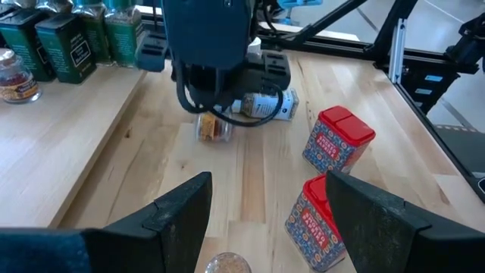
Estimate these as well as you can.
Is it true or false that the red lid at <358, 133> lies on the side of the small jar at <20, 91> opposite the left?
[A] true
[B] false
A
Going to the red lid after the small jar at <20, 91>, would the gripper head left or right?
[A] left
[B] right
B
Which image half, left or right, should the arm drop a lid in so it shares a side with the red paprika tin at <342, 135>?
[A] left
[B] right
B
